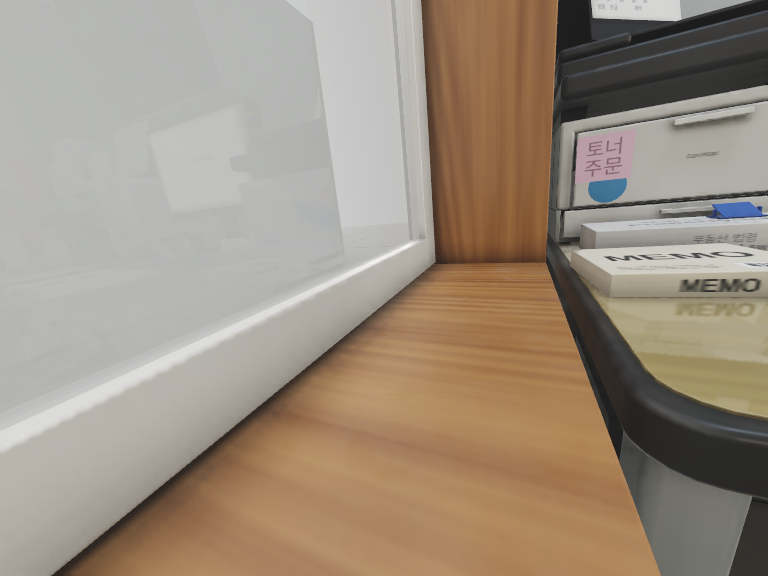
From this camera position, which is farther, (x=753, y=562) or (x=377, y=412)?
(x=753, y=562)

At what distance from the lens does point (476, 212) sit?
1.583 ft

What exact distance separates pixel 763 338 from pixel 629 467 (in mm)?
114

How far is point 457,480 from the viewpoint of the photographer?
11.8 centimetres

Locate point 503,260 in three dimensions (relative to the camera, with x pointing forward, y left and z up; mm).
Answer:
(487, -200, 46)

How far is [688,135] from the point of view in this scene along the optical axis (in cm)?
42.5

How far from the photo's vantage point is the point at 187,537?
10.7 centimetres

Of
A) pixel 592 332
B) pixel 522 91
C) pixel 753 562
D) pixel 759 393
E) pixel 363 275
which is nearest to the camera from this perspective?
pixel 759 393

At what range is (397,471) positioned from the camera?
0.125m

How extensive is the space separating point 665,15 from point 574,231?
0.414 metres

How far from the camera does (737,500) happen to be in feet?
0.531

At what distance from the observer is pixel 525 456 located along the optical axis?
0.412ft

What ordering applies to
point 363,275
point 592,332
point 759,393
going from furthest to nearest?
point 363,275, point 592,332, point 759,393

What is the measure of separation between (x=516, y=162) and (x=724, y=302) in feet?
0.979

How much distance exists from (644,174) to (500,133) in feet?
0.786

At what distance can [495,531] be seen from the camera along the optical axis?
9.9 centimetres

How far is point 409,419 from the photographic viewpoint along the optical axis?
154mm

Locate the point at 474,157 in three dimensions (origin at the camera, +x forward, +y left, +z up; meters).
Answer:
(0.461, -0.143, 0.206)

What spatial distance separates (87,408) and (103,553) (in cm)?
5.3

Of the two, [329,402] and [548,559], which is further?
[329,402]

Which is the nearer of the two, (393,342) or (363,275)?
(393,342)

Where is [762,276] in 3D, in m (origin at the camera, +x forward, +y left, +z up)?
(0.227, -0.295, 0.009)

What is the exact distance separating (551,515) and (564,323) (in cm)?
17.8
